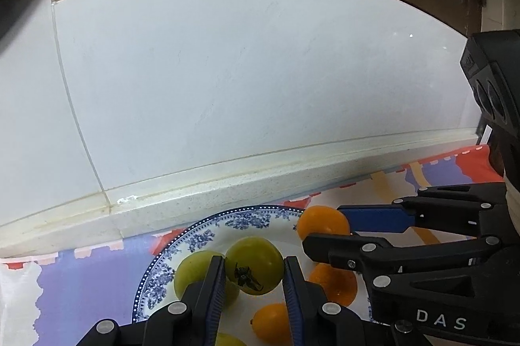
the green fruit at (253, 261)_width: 1.1 in.
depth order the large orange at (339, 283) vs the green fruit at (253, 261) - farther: The large orange.
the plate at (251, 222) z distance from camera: 9.6 in.
